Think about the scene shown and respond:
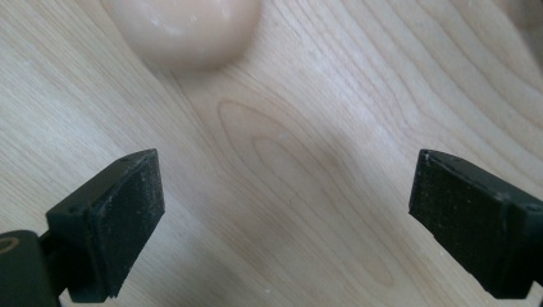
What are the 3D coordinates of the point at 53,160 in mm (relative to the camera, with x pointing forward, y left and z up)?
(123, 97, -3)

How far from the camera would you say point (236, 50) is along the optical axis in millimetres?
115

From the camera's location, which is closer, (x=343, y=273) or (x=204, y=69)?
(x=204, y=69)

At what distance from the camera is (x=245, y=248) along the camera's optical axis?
134 millimetres

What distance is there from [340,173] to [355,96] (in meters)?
0.04

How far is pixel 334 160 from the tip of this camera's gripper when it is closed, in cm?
2.6

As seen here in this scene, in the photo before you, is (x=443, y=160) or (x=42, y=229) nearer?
(x=443, y=160)

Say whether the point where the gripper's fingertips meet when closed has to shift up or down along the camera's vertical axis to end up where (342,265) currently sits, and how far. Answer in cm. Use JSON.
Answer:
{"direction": "down", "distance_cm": 4.9}

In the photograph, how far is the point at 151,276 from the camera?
135 mm

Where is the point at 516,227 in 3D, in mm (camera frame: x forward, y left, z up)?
(60, -53, -16)

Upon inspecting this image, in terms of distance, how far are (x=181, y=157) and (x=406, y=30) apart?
0.11m

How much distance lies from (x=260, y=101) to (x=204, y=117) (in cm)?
2.6

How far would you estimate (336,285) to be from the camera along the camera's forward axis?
139 millimetres

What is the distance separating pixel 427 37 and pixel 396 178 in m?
0.06

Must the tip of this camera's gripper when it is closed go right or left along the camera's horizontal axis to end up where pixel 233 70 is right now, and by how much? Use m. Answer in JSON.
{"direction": "left", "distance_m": 0.025}

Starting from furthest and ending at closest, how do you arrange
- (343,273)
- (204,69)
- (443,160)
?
1. (343,273)
2. (204,69)
3. (443,160)

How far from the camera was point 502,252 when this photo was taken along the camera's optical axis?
0.06m

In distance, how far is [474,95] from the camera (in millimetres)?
125

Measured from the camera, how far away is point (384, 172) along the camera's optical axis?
130 mm

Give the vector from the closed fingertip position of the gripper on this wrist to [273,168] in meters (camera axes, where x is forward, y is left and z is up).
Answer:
(0.015, 0.008, 0.000)

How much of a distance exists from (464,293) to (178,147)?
16.0 cm

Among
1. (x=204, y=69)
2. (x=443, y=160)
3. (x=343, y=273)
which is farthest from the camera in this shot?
(x=343, y=273)

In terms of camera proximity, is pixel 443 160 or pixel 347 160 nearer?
pixel 443 160

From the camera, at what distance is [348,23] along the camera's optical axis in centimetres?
11.7

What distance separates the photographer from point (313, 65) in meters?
0.12

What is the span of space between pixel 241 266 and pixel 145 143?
74 millimetres

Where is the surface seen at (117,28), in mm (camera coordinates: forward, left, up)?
(114, 64, 52)
